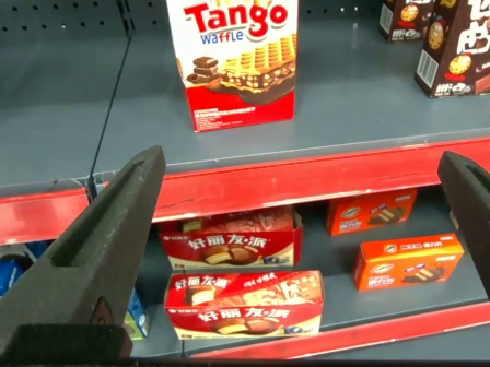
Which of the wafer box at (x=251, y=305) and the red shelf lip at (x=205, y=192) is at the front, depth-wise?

the red shelf lip

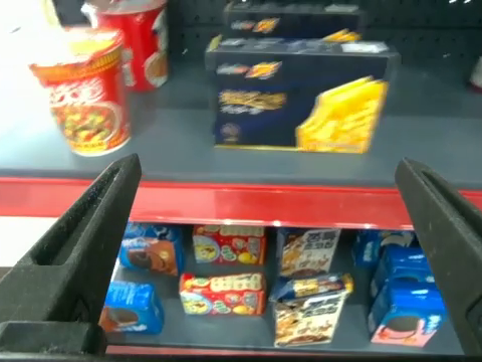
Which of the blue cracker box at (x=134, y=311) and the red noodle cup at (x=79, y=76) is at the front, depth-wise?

the red noodle cup

